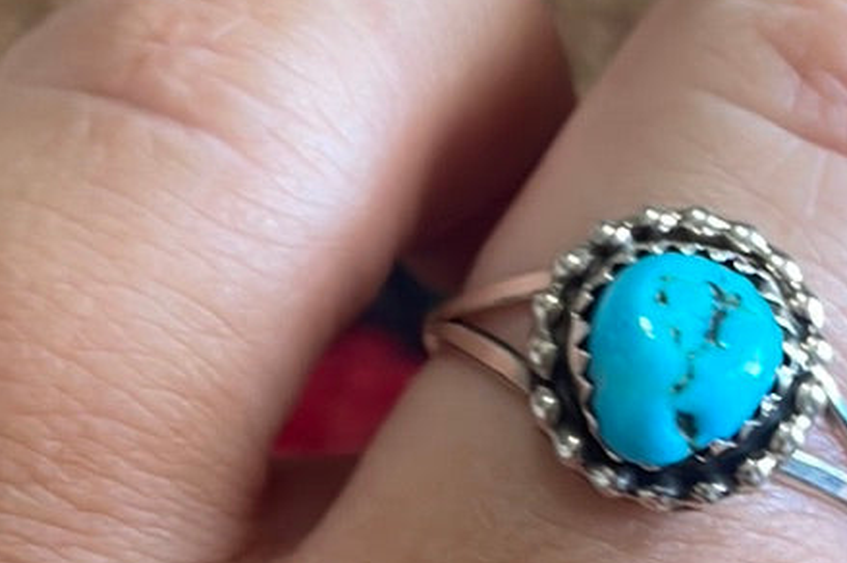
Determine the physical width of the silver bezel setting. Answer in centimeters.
1.3
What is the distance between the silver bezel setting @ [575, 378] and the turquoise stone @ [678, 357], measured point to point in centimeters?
0.5
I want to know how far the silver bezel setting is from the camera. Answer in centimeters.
14.6
